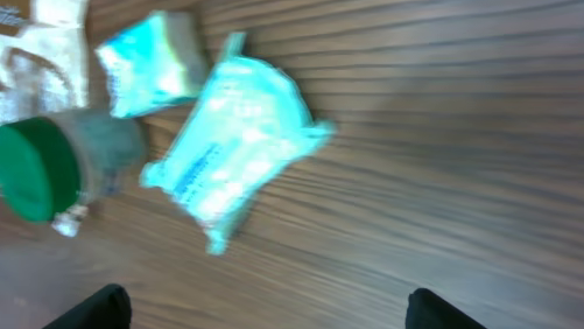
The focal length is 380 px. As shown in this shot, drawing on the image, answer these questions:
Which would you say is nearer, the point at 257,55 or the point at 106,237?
the point at 257,55

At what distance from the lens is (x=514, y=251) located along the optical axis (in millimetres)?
186

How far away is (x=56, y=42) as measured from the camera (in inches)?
11.05

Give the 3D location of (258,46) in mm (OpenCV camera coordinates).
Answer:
(-20, -69, 219)

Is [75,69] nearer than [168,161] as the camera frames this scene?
No

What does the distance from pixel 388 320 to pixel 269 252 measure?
0.087 metres

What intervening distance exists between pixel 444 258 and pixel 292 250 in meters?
0.095

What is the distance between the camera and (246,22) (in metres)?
0.219

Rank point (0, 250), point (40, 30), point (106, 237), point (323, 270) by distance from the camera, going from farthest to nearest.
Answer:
point (0, 250) > point (106, 237) > point (40, 30) > point (323, 270)

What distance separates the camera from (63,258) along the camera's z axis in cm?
41.5

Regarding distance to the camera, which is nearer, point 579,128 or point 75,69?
point 579,128

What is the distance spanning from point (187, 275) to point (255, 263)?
79 millimetres

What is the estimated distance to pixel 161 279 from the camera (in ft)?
1.098

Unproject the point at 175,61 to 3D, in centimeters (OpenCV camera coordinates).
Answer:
(-6.6, -5.9, 21.3)

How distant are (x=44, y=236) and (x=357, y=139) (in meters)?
0.397

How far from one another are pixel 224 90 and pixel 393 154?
3.85 inches

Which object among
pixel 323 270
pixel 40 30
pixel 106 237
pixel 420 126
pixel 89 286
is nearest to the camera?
pixel 420 126

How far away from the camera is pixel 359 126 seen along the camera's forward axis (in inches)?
8.05

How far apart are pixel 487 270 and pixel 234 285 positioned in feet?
0.579

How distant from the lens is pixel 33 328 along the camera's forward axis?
526mm

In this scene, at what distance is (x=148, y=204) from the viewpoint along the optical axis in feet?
1.020

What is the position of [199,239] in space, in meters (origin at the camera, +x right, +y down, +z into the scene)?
(-0.072, 0.059, 0.293)

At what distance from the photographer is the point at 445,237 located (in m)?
0.200
